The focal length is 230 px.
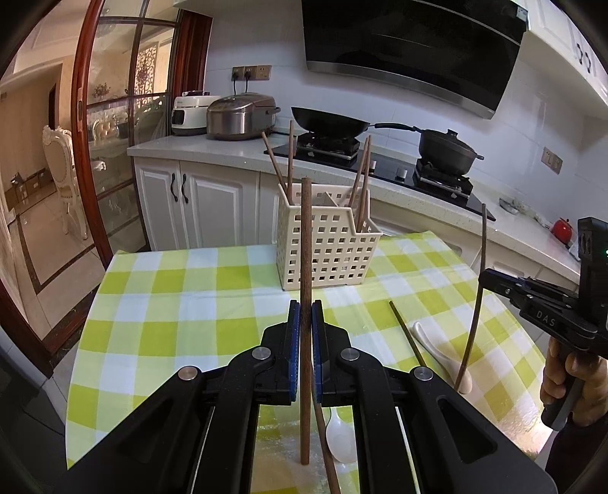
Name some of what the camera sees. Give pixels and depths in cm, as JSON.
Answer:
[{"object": "brown wooden chopstick", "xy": [306, 243], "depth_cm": 11.6}, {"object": "dark chopstick", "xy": [407, 333], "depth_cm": 31.3}, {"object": "white ceramic spoon", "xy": [439, 356], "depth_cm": 27.6}, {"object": "cream perforated utensil basket", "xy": [327, 251], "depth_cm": 33.2}]

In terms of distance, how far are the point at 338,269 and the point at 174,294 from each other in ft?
0.850

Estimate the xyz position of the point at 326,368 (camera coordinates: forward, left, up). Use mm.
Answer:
(74, -7, -41)

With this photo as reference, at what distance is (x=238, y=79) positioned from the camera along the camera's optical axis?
41.11 inches

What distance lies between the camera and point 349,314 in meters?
0.338

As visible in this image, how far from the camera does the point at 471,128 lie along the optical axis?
808 mm

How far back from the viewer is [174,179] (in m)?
0.830

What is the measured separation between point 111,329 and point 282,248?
291 millimetres

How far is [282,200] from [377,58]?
0.899 m

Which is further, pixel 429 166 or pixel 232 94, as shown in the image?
pixel 232 94

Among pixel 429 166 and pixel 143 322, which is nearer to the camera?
pixel 143 322

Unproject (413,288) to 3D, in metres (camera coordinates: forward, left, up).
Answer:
(0.403, -0.201, -0.069)

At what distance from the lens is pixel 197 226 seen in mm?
927

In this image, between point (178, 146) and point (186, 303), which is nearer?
point (186, 303)

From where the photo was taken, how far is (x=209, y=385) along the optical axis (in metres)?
0.067

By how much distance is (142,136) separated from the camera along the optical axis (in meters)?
1.009

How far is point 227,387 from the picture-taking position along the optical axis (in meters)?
0.061

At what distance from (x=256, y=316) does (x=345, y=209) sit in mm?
188
